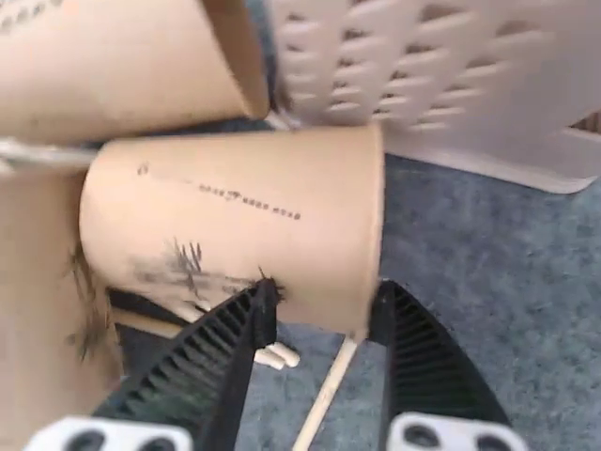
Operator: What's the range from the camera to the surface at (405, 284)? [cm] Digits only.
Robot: 17.9
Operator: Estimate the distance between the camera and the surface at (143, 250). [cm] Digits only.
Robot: 14.7
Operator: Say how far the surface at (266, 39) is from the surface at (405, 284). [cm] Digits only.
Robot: 12.3
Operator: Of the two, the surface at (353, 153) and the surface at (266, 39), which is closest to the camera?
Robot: surface at (353, 153)
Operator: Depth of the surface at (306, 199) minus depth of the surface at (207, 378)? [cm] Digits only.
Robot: 4.2
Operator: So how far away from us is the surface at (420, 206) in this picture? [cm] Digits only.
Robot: 18.2
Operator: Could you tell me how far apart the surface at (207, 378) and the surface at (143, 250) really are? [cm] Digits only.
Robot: 7.1
